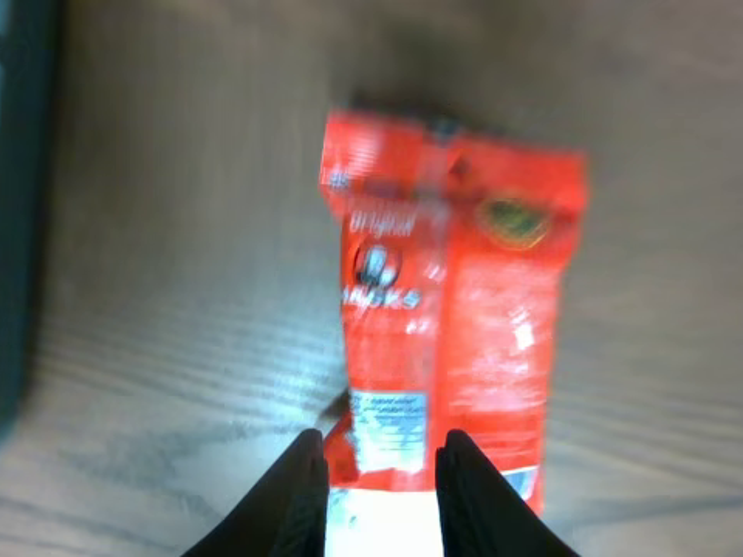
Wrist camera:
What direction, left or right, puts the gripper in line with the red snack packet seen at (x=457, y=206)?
right
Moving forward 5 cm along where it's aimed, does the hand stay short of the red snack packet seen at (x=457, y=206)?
yes
